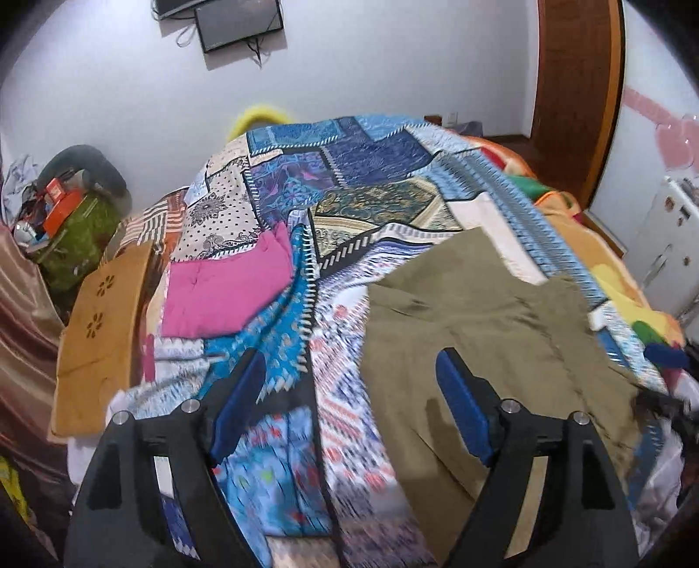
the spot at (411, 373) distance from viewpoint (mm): 188
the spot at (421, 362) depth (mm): 193
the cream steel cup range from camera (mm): cream steel cup not visible
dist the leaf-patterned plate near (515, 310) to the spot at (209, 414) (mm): not in view
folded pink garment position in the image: (227, 292)
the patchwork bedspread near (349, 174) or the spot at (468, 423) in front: spot at (468, 423)
